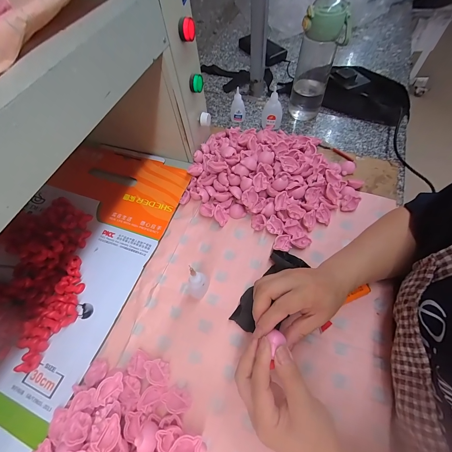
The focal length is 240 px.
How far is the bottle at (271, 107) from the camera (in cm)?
53.5
